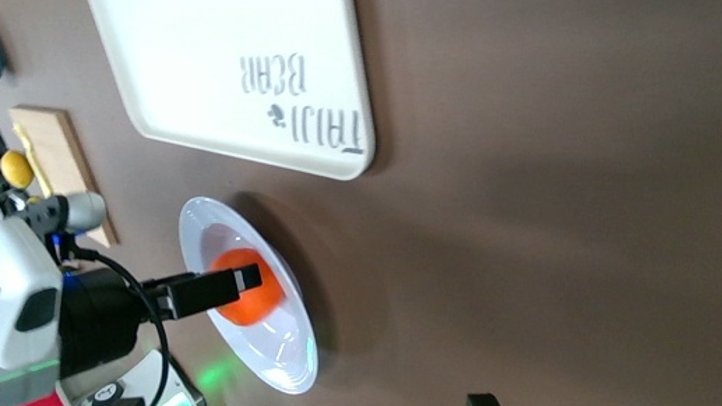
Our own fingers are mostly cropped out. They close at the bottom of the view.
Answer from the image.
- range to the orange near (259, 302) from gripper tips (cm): 34.6
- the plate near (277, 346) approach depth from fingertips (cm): 38.6
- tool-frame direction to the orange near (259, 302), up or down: down
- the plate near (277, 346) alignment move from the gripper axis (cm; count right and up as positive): (-5.5, -13.2)
